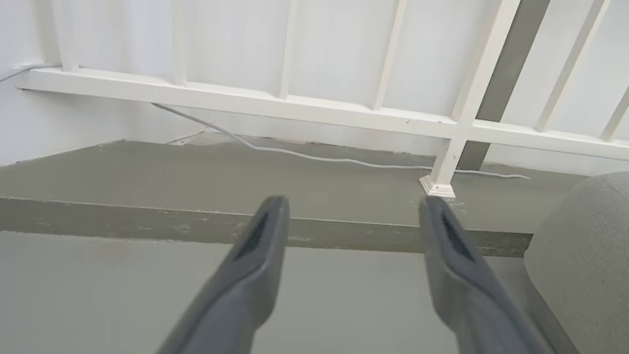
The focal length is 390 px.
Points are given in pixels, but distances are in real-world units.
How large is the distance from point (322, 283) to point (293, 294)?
0.201 ft

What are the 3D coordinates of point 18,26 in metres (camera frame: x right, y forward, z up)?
(-0.492, 0.670, 0.251)

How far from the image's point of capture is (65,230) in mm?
733

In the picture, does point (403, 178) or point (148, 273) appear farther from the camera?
point (403, 178)

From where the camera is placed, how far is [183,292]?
0.669 metres

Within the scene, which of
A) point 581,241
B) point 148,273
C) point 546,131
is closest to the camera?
point 581,241

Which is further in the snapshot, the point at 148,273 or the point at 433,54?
the point at 433,54

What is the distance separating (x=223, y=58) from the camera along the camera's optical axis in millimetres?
971

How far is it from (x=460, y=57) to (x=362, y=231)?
0.559 metres

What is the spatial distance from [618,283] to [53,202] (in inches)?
35.12

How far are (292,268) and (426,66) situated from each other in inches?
25.07

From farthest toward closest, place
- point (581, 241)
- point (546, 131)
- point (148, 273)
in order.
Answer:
point (546, 131), point (148, 273), point (581, 241)

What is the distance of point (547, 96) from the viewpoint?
1021 mm

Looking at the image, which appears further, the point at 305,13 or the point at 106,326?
the point at 305,13

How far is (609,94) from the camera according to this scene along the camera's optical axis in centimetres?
96.1

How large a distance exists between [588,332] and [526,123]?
0.683m

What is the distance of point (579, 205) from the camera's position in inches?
22.98

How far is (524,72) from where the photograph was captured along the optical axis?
38.58 inches

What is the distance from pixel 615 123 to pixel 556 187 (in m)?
0.241

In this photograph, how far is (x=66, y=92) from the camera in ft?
2.391

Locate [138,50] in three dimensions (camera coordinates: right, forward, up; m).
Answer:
(-0.367, 0.846, 0.266)

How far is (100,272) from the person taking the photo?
0.680 meters

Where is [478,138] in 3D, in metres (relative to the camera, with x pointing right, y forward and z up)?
(0.362, 0.847, 0.085)
